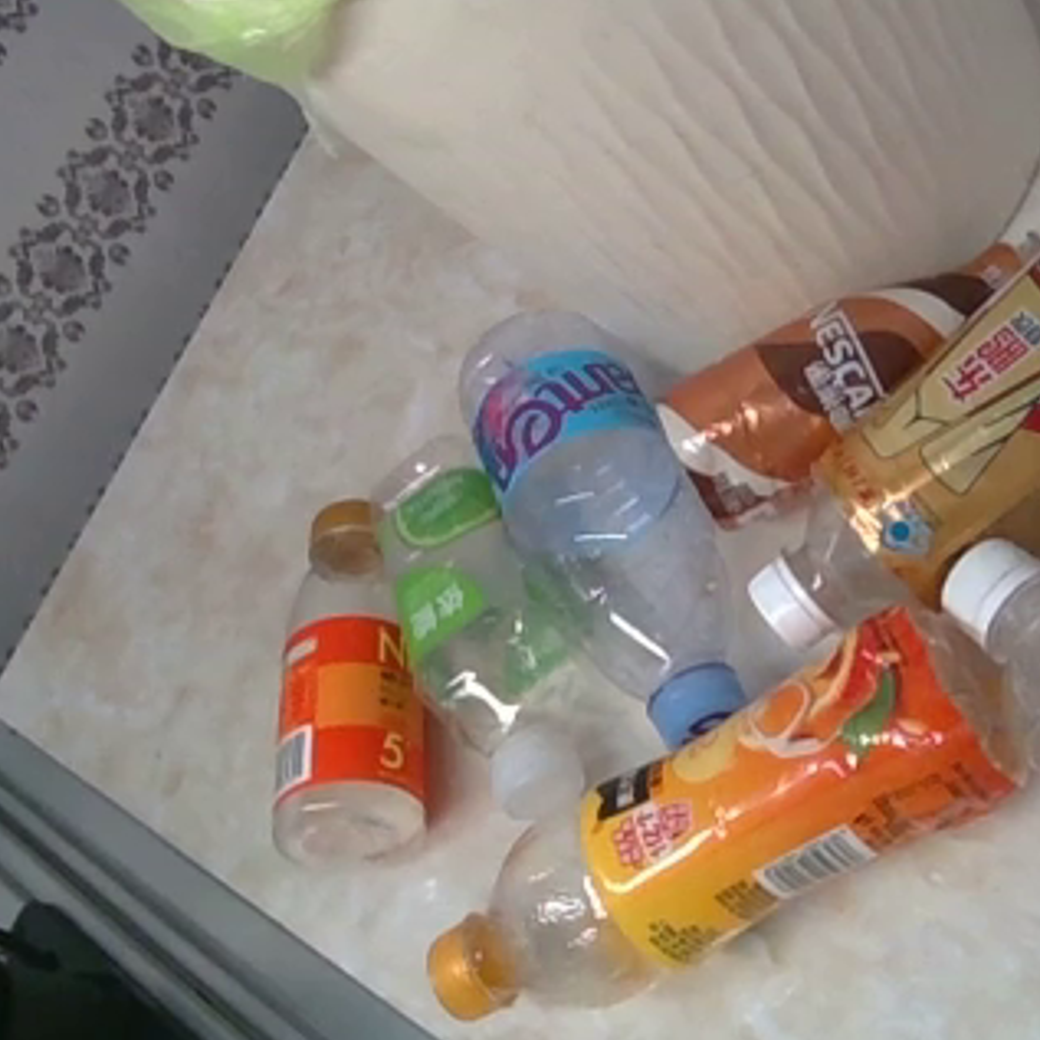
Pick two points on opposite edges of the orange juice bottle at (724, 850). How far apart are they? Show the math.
Actual size ≈ 5.3 cm
Opposite edges: (675, 754), (759, 917)
Apparent size = √((759 - 675)² + (917 - 754)²) = 183 px
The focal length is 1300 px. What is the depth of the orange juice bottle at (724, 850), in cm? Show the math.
Depth = focal length · actual size / apparent size = 1300 · 5.3 / 183 = 37.7 cm
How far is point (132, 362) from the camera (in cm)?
87.3
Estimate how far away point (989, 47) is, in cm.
45.6
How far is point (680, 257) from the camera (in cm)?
44.8
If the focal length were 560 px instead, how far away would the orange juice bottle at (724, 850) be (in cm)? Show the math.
Depth = focal length · actual size / apparent size = 560 · 5.3 / 183 = 16.2 cm
